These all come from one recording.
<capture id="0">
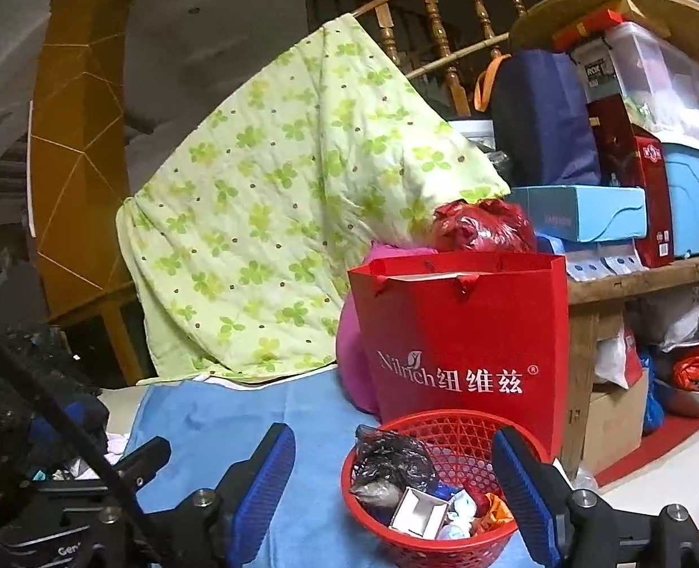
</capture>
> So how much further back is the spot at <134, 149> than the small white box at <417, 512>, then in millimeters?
3084
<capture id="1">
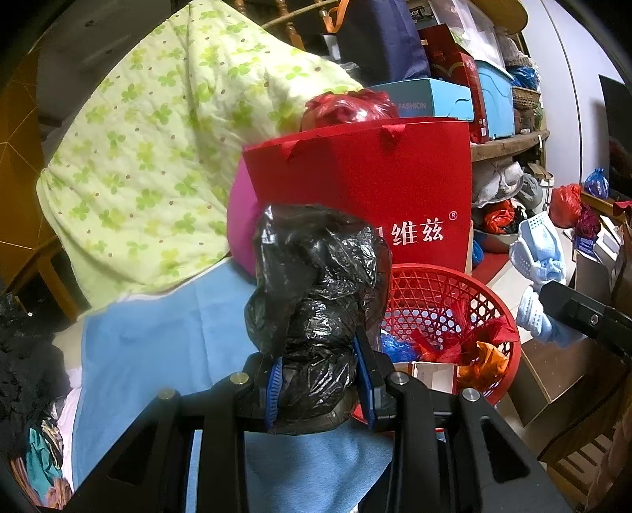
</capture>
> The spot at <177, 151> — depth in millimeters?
835
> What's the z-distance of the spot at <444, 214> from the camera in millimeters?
301
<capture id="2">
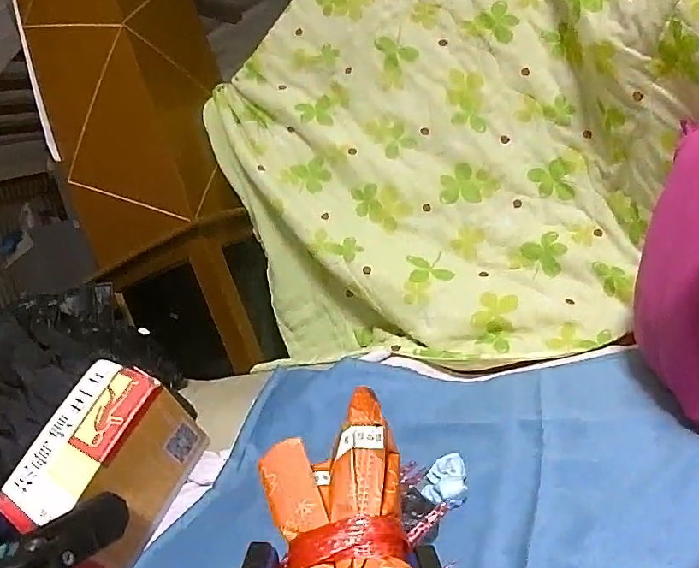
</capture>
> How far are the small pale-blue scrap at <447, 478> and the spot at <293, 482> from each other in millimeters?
451
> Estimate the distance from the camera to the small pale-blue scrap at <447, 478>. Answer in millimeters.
532
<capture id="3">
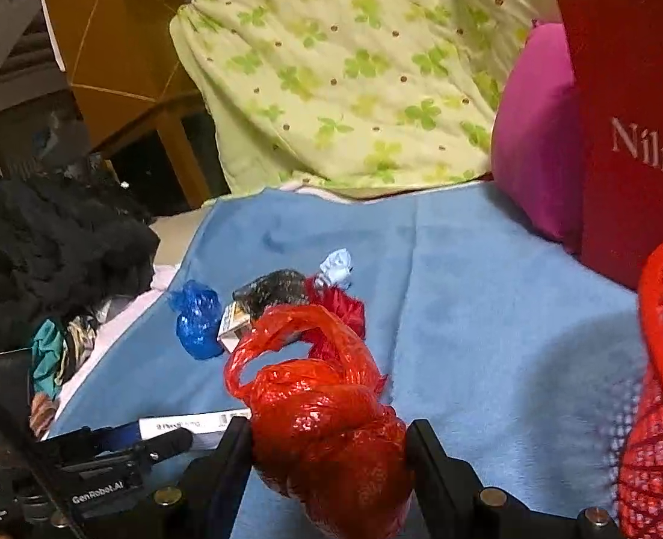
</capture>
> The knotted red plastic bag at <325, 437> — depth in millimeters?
107
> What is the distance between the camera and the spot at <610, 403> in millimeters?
213
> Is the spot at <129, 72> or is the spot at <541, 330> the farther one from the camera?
spot at <129, 72>
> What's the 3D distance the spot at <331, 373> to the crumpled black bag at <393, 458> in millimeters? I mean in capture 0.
691
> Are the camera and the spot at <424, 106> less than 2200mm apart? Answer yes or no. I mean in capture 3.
Yes.
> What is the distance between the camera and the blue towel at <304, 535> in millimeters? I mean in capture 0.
420
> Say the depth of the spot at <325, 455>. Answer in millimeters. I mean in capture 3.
103
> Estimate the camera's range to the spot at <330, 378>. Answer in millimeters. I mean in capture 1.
94
